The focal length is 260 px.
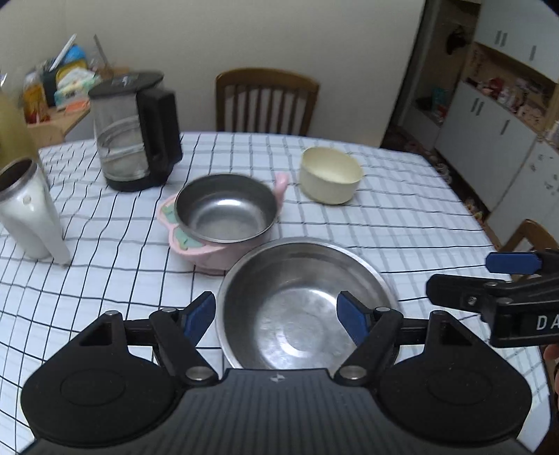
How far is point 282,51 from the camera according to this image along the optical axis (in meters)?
0.920

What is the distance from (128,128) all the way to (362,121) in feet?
3.923

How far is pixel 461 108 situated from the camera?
5.767 ft

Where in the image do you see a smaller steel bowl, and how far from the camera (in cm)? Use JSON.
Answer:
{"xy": [225, 208], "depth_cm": 34.8}

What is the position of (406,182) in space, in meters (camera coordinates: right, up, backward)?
(0.292, 0.112, -0.528)

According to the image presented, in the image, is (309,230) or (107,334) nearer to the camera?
(107,334)

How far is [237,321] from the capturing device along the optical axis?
244 mm

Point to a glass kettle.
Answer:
(135, 140)

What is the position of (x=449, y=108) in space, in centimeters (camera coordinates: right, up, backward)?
(168.3, 120.5, -192.0)

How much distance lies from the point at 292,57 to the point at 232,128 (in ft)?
1.408

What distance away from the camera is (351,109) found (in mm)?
1160

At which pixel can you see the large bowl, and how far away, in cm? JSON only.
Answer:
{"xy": [303, 305], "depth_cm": 30.0}

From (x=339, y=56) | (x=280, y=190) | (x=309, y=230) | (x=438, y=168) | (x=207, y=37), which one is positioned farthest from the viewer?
(x=438, y=168)

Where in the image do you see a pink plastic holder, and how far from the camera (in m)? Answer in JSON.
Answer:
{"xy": [196, 245], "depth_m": 0.260}

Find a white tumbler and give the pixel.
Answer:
(30, 210)

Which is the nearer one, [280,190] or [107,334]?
[107,334]

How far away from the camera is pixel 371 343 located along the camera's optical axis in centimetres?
7.3

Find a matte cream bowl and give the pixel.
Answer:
[329, 175]

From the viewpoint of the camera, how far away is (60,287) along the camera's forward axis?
0.254 m

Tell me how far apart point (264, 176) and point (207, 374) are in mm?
425

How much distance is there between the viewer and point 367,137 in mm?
1296

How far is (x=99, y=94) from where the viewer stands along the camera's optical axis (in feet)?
0.879
